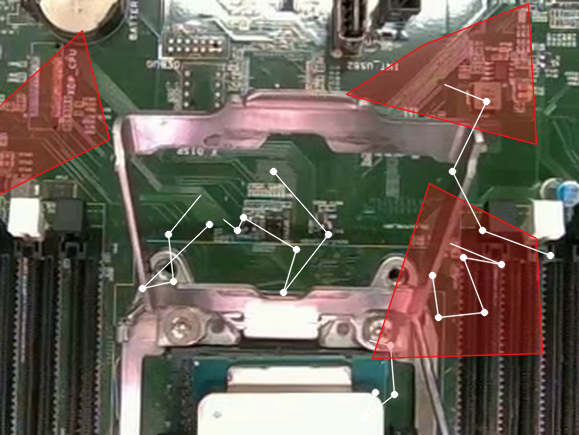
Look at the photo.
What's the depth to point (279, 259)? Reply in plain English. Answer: 16.3 centimetres from the camera.
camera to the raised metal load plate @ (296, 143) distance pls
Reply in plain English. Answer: The camera is 16.3 centimetres from the raised metal load plate @ (296, 143).
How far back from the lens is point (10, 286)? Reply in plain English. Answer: Somewhere near 15.6 centimetres.
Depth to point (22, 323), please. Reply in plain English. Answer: Close to 15.7 centimetres.
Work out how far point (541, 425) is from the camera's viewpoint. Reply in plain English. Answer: About 16.3 centimetres from the camera.
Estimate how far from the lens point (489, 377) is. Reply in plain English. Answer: It's 16.3 centimetres away.
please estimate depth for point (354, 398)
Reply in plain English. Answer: That's 15.3 centimetres.
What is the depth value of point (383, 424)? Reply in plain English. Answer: Looks like 15.7 centimetres.
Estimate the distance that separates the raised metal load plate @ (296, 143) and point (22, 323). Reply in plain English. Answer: About 7.9 centimetres apart.
